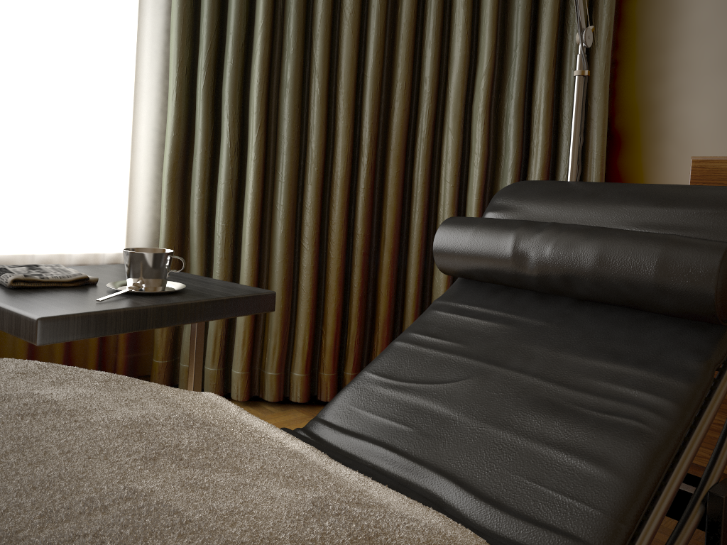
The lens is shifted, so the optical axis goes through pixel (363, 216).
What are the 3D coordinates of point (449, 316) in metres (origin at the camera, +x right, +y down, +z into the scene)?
(0.17, 0.20, 1.27)

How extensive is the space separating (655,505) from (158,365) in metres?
1.75

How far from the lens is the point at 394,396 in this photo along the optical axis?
1108 millimetres

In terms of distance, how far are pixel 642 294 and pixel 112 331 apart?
874 millimetres

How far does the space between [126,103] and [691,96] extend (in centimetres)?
191

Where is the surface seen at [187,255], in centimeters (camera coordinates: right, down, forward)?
(-63, 14, 223)

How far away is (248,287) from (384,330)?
93 centimetres

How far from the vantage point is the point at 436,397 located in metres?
1.07

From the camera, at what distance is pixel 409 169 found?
2.25m

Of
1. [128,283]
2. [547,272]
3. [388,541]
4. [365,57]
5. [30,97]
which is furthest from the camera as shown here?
[365,57]

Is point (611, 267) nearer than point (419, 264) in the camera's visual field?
Yes

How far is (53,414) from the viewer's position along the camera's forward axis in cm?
59

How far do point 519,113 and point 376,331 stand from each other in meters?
0.89

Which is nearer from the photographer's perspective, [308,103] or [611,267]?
[611,267]

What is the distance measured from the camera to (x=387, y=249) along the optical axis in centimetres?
218

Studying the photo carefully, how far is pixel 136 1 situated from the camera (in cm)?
214

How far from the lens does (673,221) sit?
1140 mm

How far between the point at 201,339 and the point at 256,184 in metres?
0.70

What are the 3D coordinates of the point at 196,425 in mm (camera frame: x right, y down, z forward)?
(-184, 230, 690)

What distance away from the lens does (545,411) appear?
959mm

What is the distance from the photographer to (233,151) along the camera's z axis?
2.11 m

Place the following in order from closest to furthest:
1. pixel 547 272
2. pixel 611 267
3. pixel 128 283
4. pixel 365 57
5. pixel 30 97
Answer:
pixel 611 267, pixel 547 272, pixel 128 283, pixel 30 97, pixel 365 57
